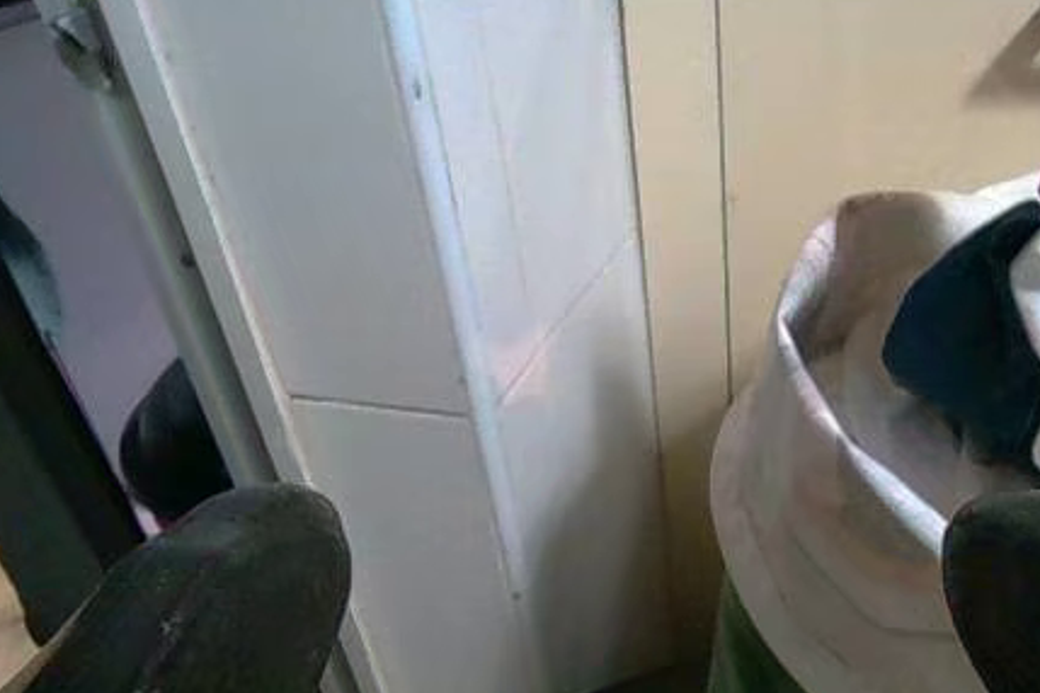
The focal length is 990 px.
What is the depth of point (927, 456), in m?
0.402
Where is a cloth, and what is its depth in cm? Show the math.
Pixel: (956, 350)
Edge pixels: (964, 241), (973, 451)
Span in the image = sqrt((973 - 964)^2 + (451 - 241)^2) = 210 px
Actual span: about 8.6 cm
Depth = focal length * actual span / span in the image = 990 * 8.6 / 210 = 40.5 cm
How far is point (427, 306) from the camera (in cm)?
50.0
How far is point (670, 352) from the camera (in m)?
0.738
